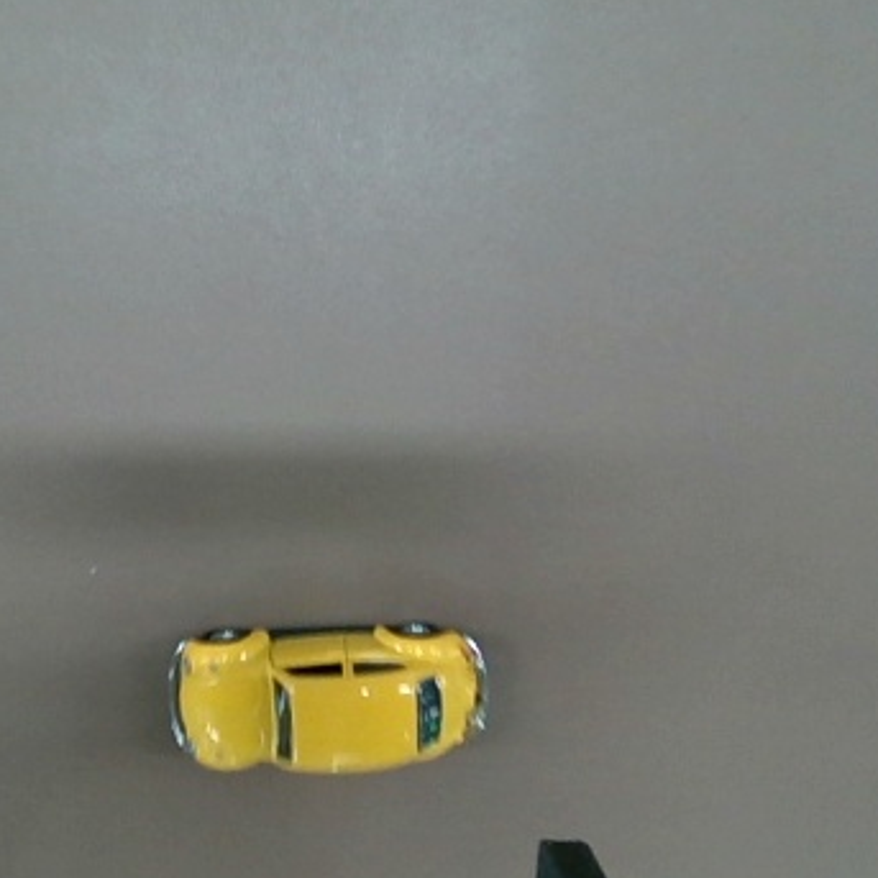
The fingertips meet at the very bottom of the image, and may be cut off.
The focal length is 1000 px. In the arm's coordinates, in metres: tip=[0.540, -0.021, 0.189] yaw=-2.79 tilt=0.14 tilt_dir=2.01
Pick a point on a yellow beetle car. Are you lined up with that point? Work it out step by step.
Yellow beetle car: pixel (334, 700)
Where the gripper would land: (273, 537)
Error right in the picture ≈ 0.021 m
Error up in the picture ≈ -0.048 m
Picture right, in the arm's axes = (cos(yaw), sin(yaw)) = (cos(-2.79), sin(-2.79)) = (-0.939, -0.344)
Picture up, in the arm's axes = (-sin(yaw), cos(yaw)) = (0.344, -0.939)
Move = error right · picture right + error up · picture up = 0.021 · (-0.939, -0.344) + (-0.048) · (0.344, -0.939) = (-0.036, 0.038) m
New position = tip + move = (0.540, -0.021) + (-0.036, 0.038) = (0.504, 0.017) m
Distance to move = √((-0.036)² + 0.038²) = 0.052 m
Lined up (within 0.02 m)? 0.052 ≥ 0.02, so no
